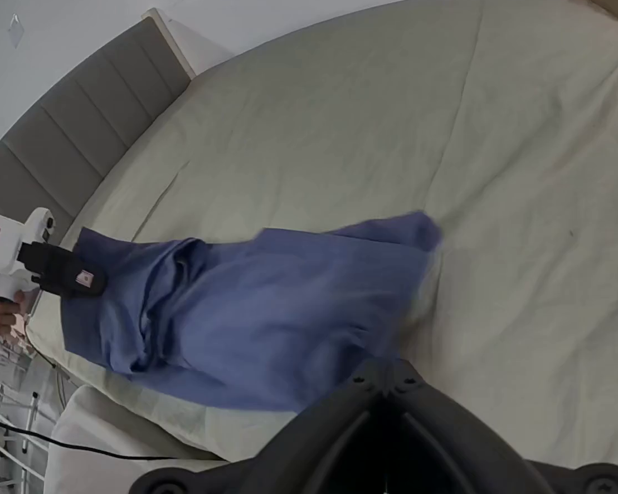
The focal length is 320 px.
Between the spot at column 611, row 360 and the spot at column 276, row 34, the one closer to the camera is the spot at column 611, row 360.
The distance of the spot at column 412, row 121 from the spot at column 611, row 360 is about 33.8 centimeters.
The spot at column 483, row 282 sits 21.1 centimeters from the camera.
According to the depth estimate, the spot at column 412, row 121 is 36.1 centimeters from the camera.
